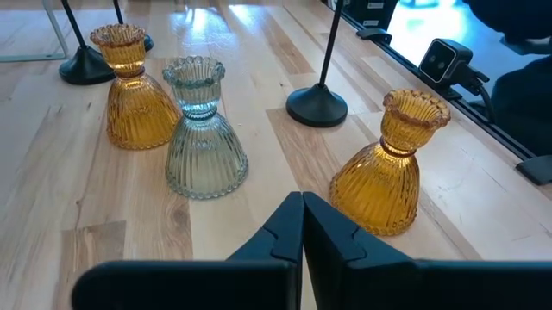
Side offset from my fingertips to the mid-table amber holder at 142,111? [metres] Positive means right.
-0.135
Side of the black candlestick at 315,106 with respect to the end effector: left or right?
right
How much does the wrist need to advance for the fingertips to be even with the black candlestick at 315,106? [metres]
0.221
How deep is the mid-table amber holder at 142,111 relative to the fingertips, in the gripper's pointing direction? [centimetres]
15.7
